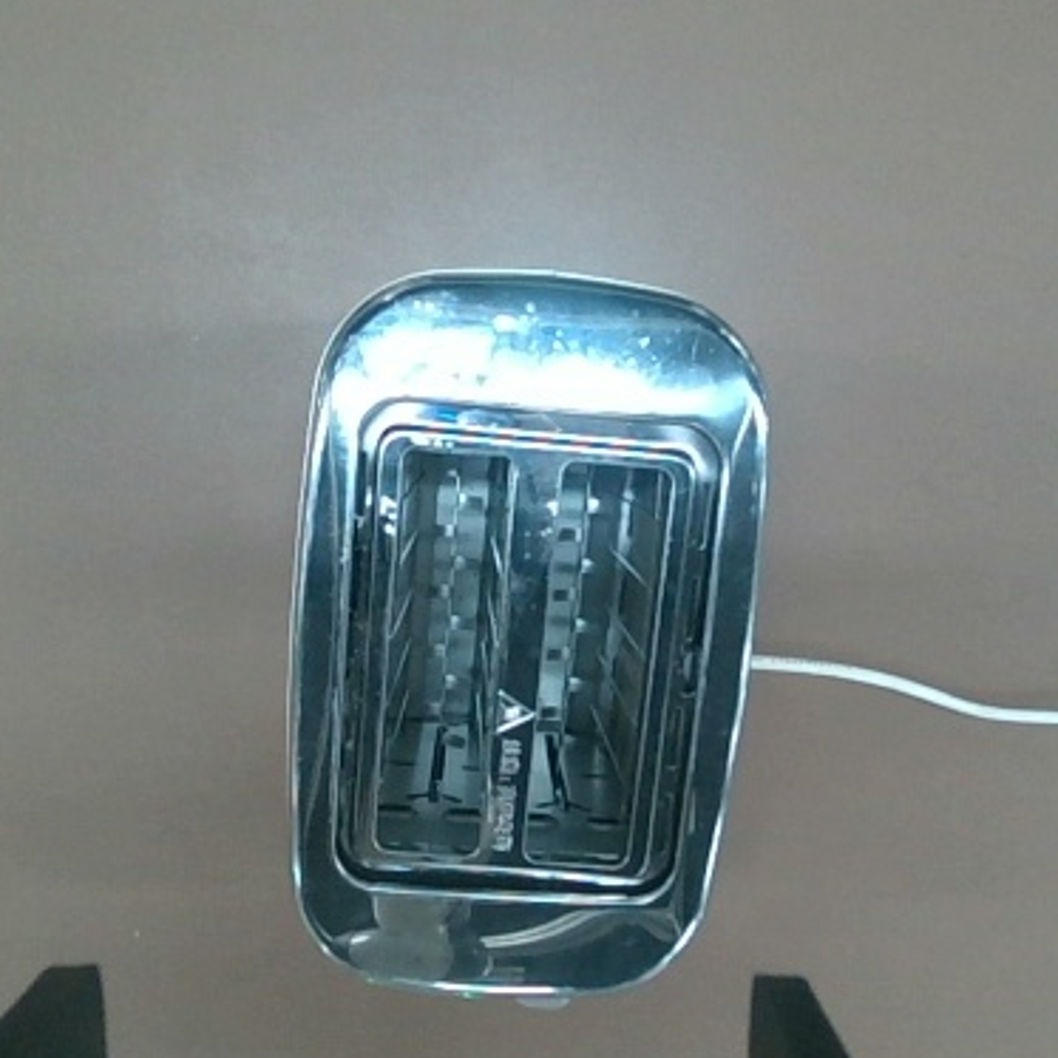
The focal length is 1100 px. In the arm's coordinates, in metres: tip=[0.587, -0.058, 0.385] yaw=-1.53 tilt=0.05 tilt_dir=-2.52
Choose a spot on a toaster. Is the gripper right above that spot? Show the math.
Toaster: pixel (517, 682)
Going straight down, the gripper lands at: (458, 619)
Offset right in the picture ≈ 0.022 m
Offset up in the picture ≈ -0.001 m
Picture right, in the arm's axes = (cos(yaw), sin(yaw)) = (cos(-1.53), sin(-1.53)) = (0.041, -0.999)
Picture up, in the arm's axes = (-sin(yaw), cos(yaw)) = (0.999, 0.041)
Move = offset right · picture right + offset up · picture up = 0.022 · (0.041, -0.999) + (-0.001) · (0.999, 0.041) = (0.000, -0.022) m
Target = tip + move = (0.587, -0.058) + (0.000, -0.022) = (0.587, -0.080) m
Distance to move = √(0.000² + (-0.022)²) = 0.022 m
Lined up (within 0.02 m)? 0.022 ≥ 0.02, so no
